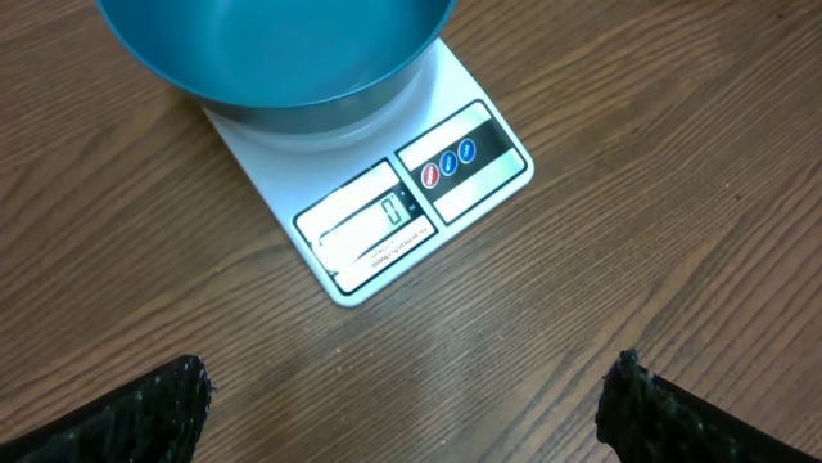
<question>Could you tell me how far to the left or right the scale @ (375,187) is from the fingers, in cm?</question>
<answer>left 2.2 centimetres</answer>
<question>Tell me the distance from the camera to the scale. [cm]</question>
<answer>24.9 centimetres</answer>
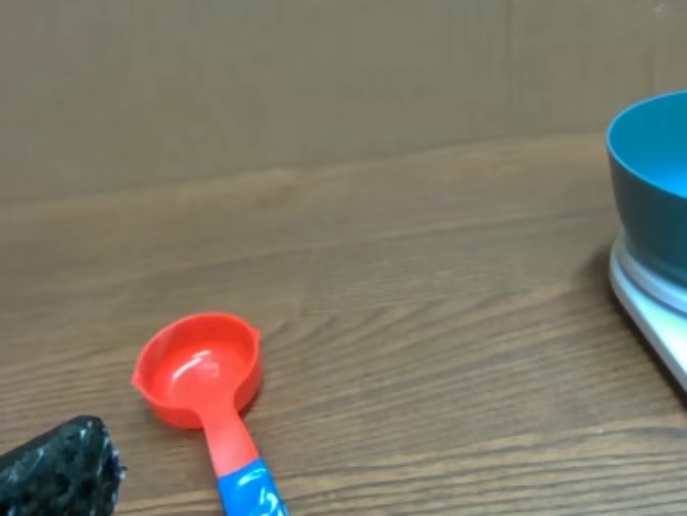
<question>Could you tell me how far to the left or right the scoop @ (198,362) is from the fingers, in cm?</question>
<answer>left 12.4 centimetres</answer>
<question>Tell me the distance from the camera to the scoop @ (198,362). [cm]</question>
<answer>34.6 centimetres</answer>
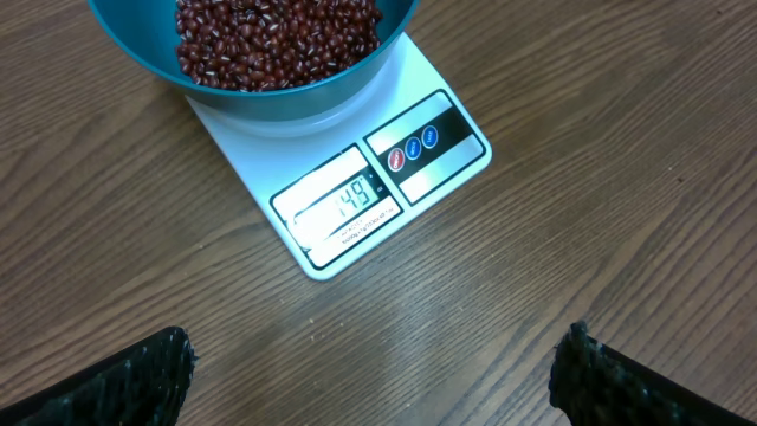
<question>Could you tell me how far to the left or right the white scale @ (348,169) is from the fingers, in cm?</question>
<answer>left 2.0 centimetres</answer>
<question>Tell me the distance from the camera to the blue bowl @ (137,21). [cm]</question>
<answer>20.4 centimetres</answer>
